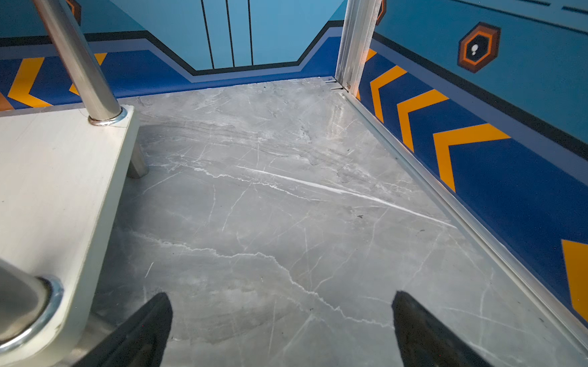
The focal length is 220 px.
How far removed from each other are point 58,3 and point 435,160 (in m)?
0.42

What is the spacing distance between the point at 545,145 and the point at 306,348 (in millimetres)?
273

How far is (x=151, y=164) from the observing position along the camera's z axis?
9.89 inches

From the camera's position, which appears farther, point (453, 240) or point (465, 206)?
point (465, 206)

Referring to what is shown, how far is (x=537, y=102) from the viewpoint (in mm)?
223

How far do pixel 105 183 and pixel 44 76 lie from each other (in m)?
0.35

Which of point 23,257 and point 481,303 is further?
point 481,303

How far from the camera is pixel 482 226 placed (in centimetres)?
28.8

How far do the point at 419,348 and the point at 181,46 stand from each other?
1.473ft

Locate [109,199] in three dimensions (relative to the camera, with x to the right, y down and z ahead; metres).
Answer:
(-0.123, 0.010, 0.143)

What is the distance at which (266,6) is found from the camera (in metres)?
0.36

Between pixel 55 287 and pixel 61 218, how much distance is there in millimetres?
44

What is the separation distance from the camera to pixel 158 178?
239 mm

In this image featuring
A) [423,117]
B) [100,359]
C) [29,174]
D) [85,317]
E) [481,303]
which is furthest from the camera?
[423,117]

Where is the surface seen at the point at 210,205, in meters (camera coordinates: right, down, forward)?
(-0.084, 0.020, 0.221)

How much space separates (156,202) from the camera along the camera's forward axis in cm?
21.8

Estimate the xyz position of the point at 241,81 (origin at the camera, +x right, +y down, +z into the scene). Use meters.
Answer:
(-0.104, -0.187, 0.427)

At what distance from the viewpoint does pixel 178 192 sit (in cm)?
22.9

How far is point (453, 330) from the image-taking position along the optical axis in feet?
0.56

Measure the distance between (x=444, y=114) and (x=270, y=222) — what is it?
0.891 feet

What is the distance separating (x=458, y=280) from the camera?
7.62 inches

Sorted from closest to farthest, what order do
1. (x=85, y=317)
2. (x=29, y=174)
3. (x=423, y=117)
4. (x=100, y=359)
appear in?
(x=100, y=359)
(x=85, y=317)
(x=29, y=174)
(x=423, y=117)

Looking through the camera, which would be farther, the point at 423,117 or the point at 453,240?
the point at 423,117
